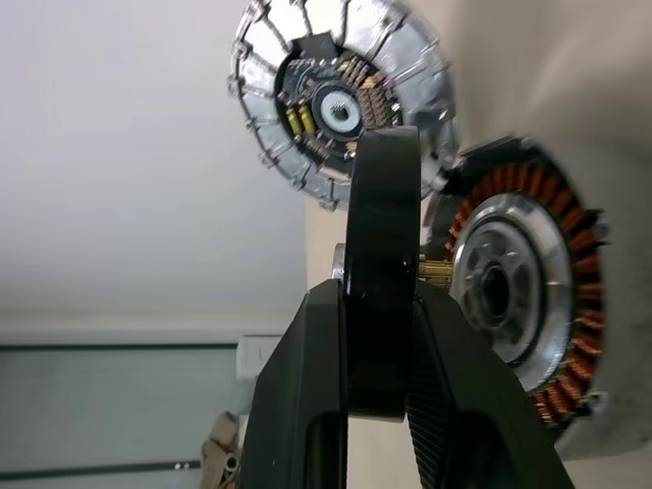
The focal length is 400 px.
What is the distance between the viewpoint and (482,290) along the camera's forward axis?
13.4 centimetres

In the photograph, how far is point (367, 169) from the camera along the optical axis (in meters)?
0.092

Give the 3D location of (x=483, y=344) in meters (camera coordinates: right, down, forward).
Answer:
(0.028, 0.017, 0.071)

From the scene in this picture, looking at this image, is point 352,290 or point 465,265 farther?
point 465,265

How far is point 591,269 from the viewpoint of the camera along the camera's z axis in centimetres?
9.1

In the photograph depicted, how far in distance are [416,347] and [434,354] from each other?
1.0cm

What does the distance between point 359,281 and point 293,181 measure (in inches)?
4.32

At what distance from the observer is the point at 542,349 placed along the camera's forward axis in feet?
0.350

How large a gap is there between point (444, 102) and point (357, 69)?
0.034 metres

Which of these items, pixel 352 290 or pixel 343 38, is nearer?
pixel 352 290

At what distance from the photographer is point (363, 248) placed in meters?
0.084

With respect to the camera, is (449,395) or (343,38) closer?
(449,395)

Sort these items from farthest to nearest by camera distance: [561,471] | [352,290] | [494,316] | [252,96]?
[252,96], [494,316], [352,290], [561,471]

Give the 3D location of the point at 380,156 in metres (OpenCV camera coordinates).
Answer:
(0.013, -0.021, 0.093)

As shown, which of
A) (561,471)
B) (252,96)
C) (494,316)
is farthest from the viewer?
(252,96)

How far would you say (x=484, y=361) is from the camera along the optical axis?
67 mm

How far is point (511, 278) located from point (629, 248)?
3.7 centimetres

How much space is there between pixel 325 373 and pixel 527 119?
0.134 meters

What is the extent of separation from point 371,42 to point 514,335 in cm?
10.2

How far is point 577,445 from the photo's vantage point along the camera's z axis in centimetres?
9.3

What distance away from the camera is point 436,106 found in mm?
134

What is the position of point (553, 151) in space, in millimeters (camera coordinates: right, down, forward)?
(58, -24, 102)

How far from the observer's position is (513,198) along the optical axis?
0.119 m
